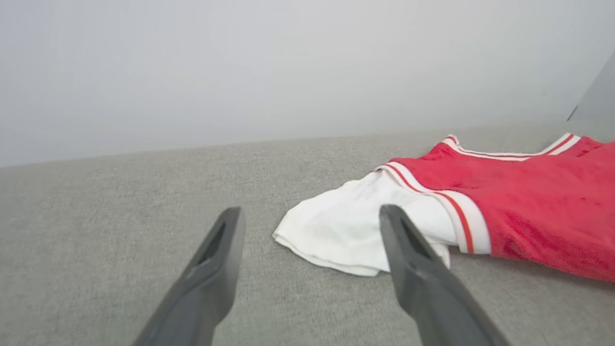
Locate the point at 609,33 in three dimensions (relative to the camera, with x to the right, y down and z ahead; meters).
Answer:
(0.481, -0.224, 0.514)

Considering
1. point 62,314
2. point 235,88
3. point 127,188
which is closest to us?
point 62,314

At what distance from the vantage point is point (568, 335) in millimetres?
206

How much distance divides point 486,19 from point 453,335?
1.619ft

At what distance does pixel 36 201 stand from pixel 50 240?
0.159 ft

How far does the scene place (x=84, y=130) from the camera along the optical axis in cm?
40.2

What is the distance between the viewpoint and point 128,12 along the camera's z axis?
0.329m

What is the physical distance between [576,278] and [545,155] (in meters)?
0.157

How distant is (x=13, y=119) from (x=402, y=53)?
466 mm

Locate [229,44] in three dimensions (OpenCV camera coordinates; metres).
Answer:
(-0.086, -0.143, 0.375)

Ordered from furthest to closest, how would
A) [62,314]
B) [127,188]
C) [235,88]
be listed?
[235,88] > [127,188] > [62,314]

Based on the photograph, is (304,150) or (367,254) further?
(304,150)

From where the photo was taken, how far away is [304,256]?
0.235m

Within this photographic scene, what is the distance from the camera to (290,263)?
23.3cm

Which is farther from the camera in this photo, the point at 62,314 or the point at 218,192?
the point at 218,192

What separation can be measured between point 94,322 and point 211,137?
0.289m

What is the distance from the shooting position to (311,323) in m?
0.203

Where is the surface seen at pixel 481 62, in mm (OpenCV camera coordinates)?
(253, -162, 488)

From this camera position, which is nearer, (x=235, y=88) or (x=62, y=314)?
(x=62, y=314)

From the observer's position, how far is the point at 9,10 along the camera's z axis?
30.1 centimetres

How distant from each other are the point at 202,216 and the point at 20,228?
12.9 cm

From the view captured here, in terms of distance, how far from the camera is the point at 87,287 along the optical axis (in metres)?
0.212

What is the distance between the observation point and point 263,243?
0.245 meters
